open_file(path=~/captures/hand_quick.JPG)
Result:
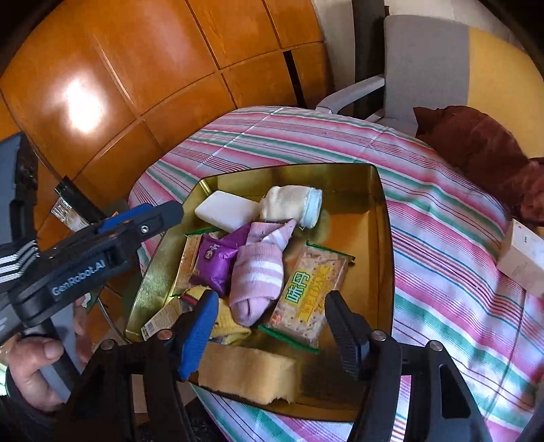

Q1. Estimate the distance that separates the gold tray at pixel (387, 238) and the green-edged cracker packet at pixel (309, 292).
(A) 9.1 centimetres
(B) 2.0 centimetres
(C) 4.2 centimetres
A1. A

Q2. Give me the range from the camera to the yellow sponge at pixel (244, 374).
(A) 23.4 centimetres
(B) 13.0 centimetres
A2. B

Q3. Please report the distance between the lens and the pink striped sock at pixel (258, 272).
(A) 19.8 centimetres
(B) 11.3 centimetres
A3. A

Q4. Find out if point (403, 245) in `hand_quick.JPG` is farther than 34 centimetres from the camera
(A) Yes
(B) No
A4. B

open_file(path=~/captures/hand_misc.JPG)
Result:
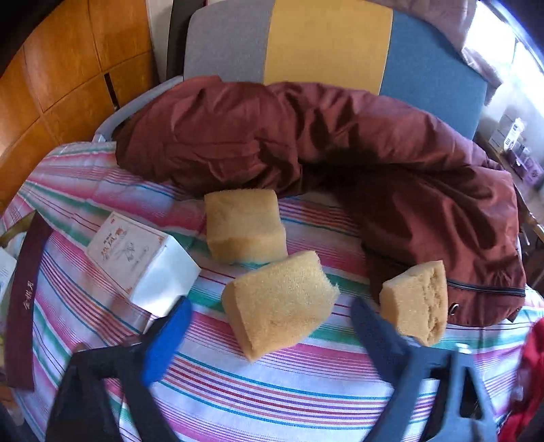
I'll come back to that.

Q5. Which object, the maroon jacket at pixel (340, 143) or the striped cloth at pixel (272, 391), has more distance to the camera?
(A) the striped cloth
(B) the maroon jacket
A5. B

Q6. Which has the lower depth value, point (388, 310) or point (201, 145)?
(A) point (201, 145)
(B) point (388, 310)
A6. B

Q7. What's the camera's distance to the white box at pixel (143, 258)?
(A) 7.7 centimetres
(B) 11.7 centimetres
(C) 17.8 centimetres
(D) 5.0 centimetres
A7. B

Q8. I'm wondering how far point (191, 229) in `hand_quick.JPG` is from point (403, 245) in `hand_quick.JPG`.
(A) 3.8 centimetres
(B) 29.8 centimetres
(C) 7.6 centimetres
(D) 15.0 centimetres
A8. B

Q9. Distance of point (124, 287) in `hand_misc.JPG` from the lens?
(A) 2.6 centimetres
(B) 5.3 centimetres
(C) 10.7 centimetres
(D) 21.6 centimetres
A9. C

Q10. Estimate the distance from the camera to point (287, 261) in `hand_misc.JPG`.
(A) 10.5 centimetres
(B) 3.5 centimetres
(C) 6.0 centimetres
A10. A

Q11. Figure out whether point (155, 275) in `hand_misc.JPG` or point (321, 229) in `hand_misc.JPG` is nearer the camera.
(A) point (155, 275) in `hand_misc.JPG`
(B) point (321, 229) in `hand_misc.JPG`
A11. A

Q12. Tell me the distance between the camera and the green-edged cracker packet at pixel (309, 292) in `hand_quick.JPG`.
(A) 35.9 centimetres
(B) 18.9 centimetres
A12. B

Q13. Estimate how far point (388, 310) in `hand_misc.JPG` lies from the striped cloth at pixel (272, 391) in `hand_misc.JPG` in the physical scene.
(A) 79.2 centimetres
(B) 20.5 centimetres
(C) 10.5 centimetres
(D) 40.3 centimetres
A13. C

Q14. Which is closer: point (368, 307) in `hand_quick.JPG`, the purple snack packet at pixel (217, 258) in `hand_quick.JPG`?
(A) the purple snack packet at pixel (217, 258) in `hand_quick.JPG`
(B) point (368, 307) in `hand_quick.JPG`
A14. B

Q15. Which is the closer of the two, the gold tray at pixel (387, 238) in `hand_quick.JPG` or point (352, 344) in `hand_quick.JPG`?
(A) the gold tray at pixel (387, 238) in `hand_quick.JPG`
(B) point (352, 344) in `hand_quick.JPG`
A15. B

